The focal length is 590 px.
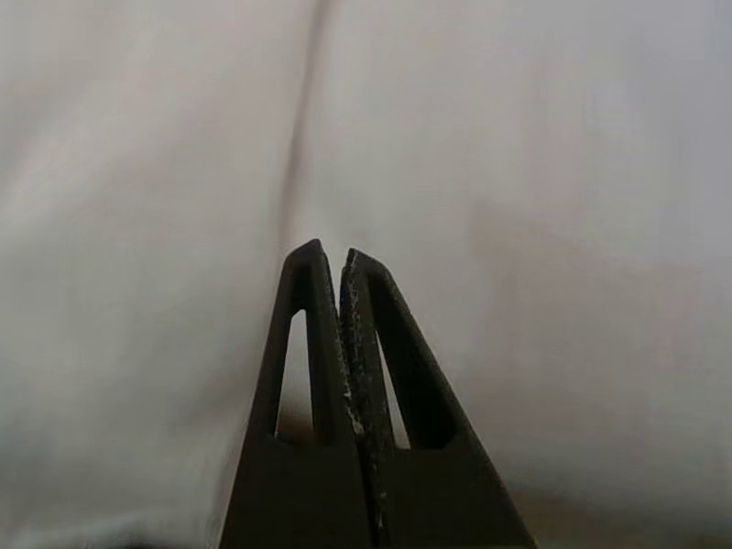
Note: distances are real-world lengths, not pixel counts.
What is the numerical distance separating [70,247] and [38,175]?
0.091ft

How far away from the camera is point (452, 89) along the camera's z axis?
8.39 inches

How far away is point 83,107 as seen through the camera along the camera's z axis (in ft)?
0.661

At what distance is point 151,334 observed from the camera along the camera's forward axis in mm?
213

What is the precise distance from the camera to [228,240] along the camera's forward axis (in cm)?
21.1

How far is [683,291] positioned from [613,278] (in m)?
0.019

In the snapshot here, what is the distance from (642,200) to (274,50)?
0.449ft

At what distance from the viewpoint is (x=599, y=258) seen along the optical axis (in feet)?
0.633

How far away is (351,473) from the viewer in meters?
0.078

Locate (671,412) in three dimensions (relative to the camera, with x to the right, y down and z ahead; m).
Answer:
(0.094, 0.043, 0.190)

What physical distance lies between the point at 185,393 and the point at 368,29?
6.22 inches

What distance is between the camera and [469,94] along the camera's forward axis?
21.1 centimetres

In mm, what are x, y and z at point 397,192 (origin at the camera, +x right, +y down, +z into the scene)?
(11, -30, 216)

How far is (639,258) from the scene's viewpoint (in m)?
0.189

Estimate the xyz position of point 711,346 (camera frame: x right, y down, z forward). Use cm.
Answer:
(10.1, 2.2, 18.3)

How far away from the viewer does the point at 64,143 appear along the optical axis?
7.78 inches

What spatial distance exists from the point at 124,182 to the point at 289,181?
6.0 cm

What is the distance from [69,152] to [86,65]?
3.5 centimetres
